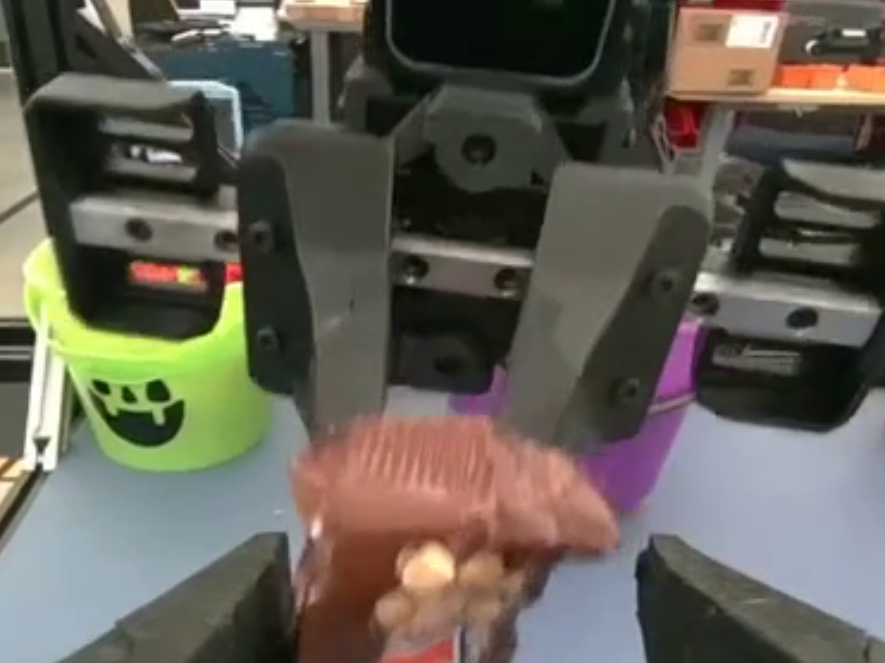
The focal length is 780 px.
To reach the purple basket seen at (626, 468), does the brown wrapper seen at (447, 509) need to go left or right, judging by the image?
right
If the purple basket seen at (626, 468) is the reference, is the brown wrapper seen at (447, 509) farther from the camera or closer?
closer
